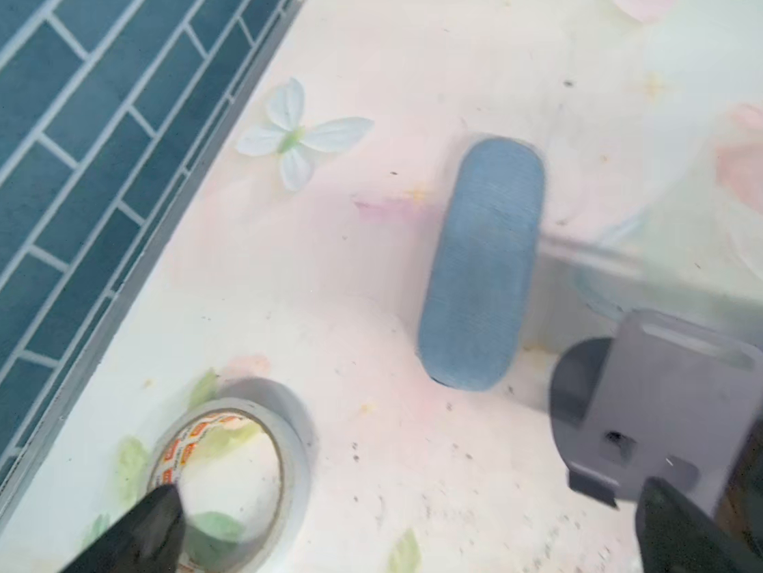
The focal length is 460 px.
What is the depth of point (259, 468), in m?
0.279
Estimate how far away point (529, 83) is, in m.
0.378
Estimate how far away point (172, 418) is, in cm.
30.2
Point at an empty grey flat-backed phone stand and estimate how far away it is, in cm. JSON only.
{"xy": [671, 396], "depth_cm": 19.1}
